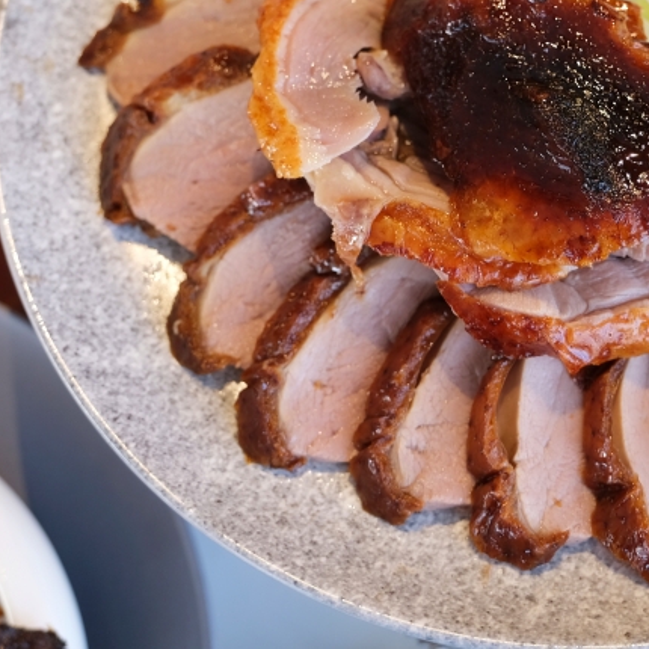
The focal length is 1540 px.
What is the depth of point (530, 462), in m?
0.35
